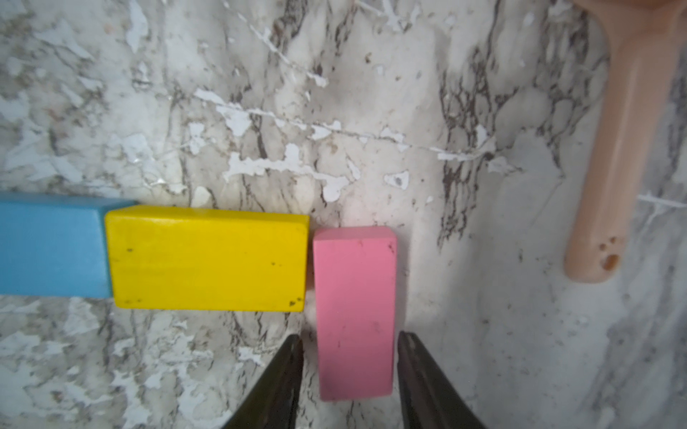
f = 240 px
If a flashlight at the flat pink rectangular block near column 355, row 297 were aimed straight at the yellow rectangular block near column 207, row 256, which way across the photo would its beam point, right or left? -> left
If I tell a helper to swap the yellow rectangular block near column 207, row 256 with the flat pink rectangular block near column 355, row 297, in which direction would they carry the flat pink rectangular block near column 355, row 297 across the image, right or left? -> left
